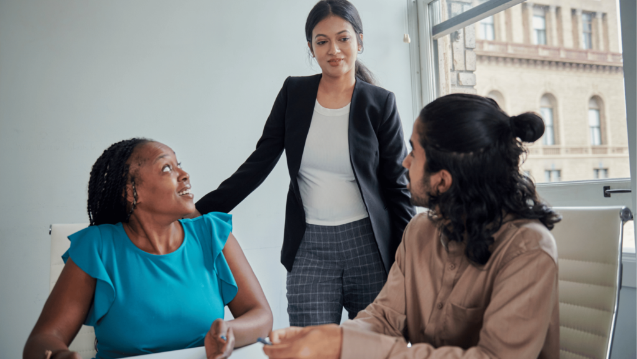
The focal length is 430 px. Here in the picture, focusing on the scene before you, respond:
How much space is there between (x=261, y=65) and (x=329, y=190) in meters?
1.52

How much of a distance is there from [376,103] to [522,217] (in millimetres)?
730

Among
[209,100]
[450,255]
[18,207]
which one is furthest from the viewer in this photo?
[209,100]

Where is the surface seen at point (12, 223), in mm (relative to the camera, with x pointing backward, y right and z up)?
(-2129, -1516, -218)

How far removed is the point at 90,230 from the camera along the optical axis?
1.14 m

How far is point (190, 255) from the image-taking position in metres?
1.21

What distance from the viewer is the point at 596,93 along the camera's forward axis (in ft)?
7.06

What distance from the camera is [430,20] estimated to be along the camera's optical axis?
3164 mm

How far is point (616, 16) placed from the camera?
2.03m

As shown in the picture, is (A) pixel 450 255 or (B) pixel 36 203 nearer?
(A) pixel 450 255

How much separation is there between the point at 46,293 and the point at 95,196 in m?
1.36

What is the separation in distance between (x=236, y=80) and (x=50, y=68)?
0.99 metres

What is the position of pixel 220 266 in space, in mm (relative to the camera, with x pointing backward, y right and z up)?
(-1229, -280, -248)

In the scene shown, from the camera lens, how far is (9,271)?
2123mm

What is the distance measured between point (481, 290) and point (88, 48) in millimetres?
2316

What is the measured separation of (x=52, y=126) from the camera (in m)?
2.21

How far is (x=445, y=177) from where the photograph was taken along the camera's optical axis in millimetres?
928

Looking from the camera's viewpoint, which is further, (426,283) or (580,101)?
(580,101)

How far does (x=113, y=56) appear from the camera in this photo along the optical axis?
2.37 meters

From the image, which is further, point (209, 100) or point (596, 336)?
point (209, 100)

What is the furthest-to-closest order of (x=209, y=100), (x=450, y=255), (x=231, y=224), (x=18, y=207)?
(x=209, y=100), (x=18, y=207), (x=231, y=224), (x=450, y=255)

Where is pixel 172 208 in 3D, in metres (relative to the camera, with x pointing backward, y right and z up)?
(-1.20, -0.41, -0.08)

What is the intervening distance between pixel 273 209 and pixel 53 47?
1.49 metres
